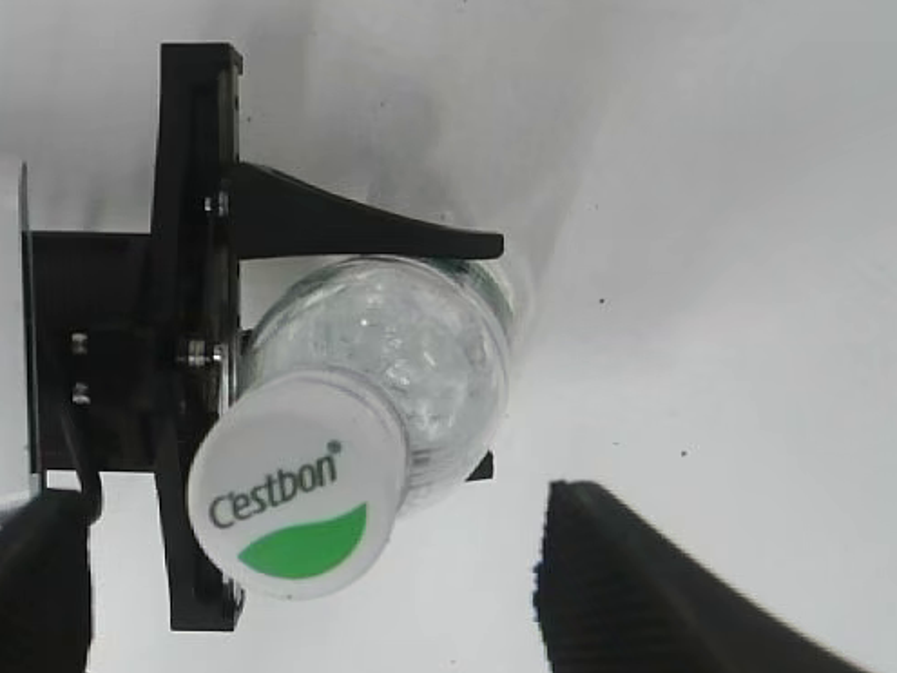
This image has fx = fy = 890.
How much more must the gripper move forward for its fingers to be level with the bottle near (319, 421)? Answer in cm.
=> 1.5
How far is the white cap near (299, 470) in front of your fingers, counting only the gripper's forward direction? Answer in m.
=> 0.013
